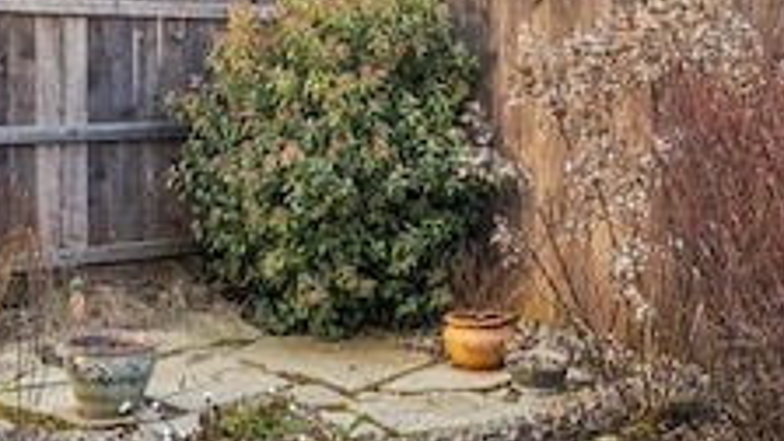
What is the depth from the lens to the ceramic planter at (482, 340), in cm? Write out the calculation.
Edge pixels: (440, 339), (513, 339)
Real span across the view ≈ 33.1 cm
Span in pixels = 513 - 440 = 73 px
Focal length ≈ 1130 px
Depth = focal length × real span / span in pixels = 1130 × 33.1 / 73 = 512.4 cm
